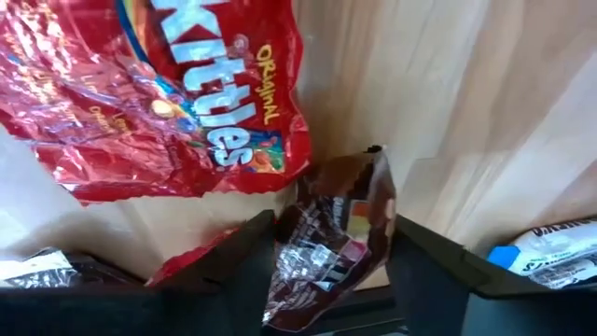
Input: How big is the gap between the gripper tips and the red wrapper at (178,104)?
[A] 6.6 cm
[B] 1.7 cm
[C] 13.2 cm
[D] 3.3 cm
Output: A
